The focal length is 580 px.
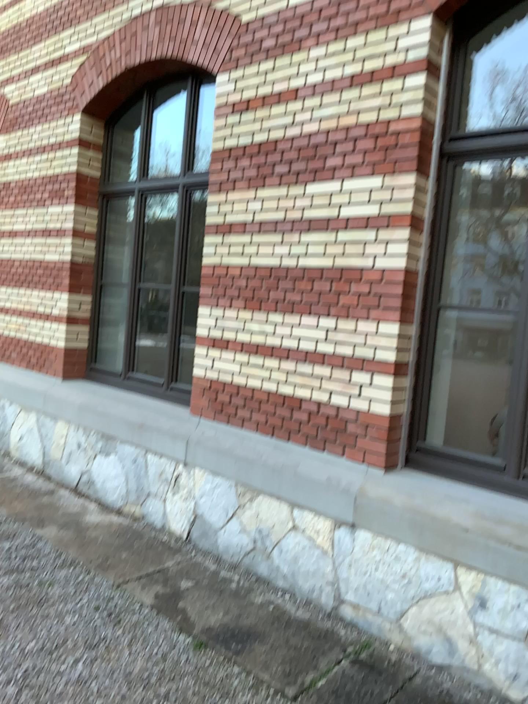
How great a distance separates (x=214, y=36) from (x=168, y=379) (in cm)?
261

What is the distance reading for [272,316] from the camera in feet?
11.8

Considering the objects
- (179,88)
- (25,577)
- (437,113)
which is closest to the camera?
(437,113)

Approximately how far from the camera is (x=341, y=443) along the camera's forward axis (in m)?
3.24

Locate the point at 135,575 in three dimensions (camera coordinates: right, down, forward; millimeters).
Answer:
(-745, 1340, 3385)

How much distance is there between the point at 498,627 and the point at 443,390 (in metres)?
1.41

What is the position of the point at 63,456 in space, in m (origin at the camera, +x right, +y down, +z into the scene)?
(-1.67, 0.94, 4.86)

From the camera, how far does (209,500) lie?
3.82 metres

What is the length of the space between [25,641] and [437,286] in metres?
2.83

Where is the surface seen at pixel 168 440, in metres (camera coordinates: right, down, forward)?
(-0.69, 0.69, 4.21)

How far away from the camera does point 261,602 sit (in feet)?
10.2

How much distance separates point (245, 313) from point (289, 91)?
1.39 metres

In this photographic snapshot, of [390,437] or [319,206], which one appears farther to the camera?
[319,206]

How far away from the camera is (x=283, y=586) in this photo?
131 inches

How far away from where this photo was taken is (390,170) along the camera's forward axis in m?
3.07

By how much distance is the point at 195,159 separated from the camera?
4.58 m

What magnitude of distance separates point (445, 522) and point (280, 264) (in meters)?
1.73

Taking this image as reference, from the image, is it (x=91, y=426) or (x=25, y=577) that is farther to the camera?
(x=91, y=426)

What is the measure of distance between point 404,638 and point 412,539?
459 millimetres

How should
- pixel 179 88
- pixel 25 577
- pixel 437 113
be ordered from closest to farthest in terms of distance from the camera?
pixel 437 113
pixel 25 577
pixel 179 88

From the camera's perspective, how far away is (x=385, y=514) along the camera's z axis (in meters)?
2.98

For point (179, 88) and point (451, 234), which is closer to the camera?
point (451, 234)

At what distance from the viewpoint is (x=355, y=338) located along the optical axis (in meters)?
3.22
